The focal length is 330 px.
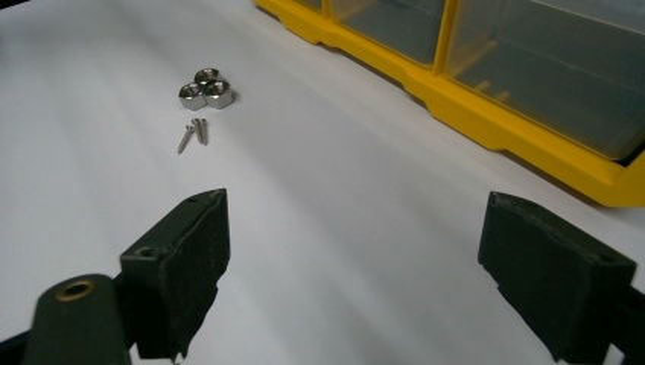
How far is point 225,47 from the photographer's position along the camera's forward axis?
0.331 meters

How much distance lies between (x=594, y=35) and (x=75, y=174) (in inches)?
12.93

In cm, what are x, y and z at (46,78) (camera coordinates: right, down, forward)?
(-27.9, -10.6, 33.2)

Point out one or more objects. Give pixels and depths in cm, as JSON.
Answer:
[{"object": "nuts", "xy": [206, 88], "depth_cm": 26.9}]

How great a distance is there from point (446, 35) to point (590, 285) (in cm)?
18.5

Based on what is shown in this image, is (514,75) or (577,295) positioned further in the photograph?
(514,75)

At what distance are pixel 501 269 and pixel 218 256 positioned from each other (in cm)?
7.4

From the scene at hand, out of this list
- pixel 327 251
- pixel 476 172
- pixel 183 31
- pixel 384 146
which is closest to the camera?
pixel 327 251

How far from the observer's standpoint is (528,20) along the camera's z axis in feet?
0.549

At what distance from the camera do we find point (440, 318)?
156 mm

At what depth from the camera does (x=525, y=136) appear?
0.629ft

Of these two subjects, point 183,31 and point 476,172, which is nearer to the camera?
point 476,172

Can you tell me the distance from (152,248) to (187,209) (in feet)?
0.060

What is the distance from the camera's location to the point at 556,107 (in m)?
0.181

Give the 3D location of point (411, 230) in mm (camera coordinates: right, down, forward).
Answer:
(50, 27, 186)

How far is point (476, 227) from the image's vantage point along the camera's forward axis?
0.598 ft

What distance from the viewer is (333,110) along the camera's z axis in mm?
255

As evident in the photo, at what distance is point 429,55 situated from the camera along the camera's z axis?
226mm
